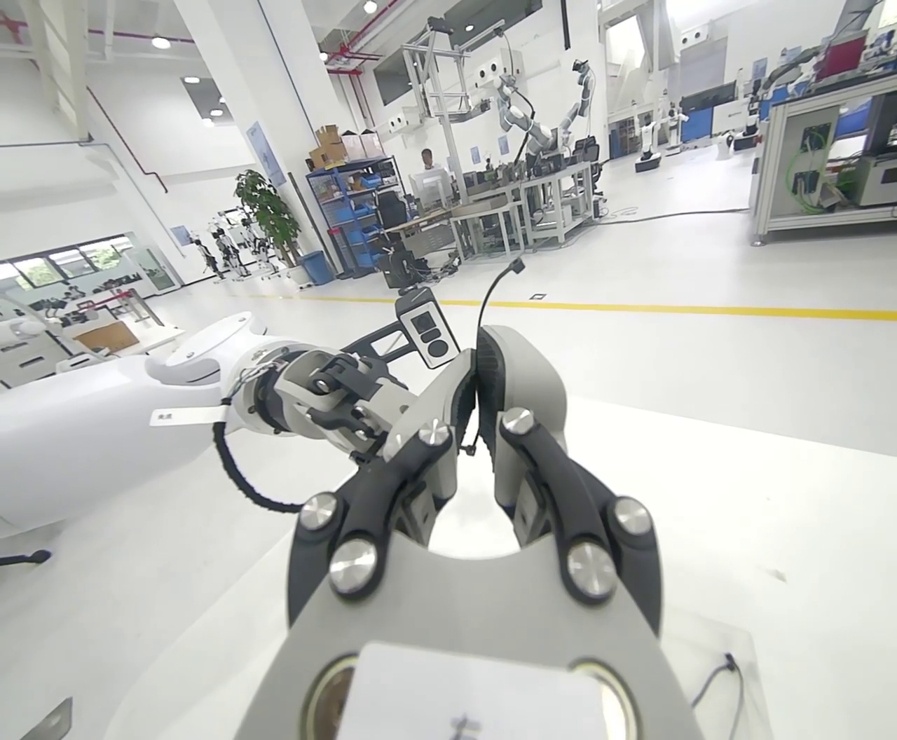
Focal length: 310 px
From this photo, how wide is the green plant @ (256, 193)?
about 51 centimeters
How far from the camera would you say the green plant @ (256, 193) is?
about 449 centimeters
